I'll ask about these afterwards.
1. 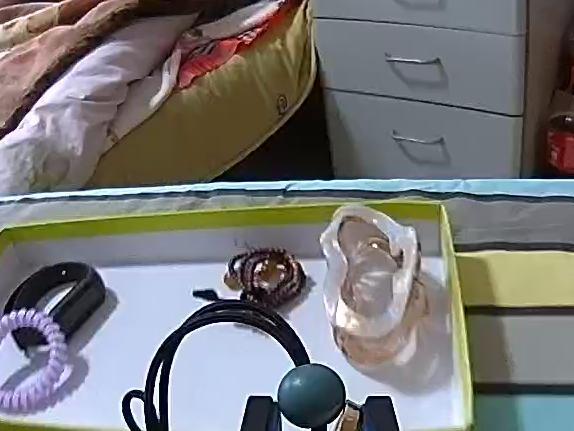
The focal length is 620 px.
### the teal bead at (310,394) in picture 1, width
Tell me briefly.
About 1.3 centimeters, judging by the image.

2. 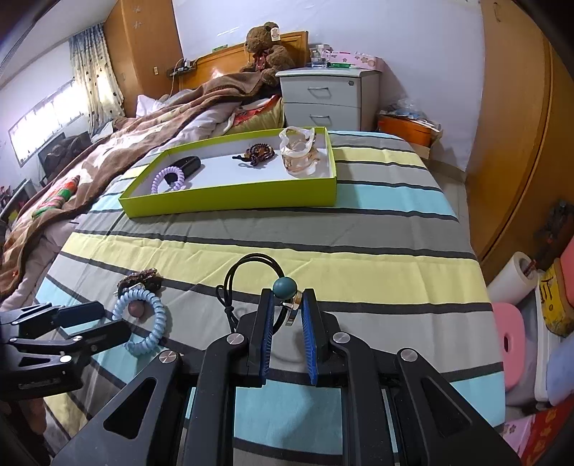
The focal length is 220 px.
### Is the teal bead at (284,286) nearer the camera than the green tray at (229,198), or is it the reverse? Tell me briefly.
That's the teal bead.

